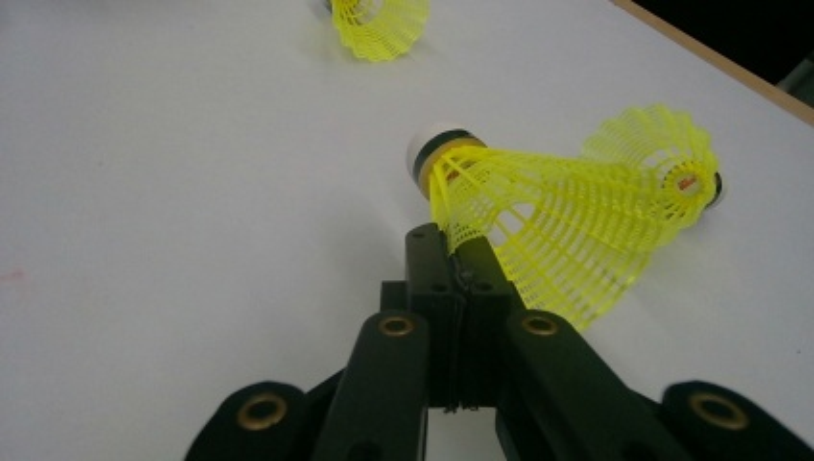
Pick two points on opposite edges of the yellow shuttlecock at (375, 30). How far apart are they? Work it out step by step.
Actual size ≈ 5.2 cm
Endpoints: (338, 30), (421, 30)
Apparent size = 421 - 338 = 83 px
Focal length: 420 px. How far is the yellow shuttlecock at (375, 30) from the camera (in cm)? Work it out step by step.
Depth = focal length × actual size / apparent size = 420 × 5.2 / 83 = 26.3 cm
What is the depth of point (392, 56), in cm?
26.8
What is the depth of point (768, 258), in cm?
21.9
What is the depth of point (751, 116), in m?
0.314
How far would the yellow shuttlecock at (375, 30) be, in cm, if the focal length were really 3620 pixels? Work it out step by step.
Depth = focal length × actual size / apparent size = 3620 × 5.2 / 83 = 226.8 cm
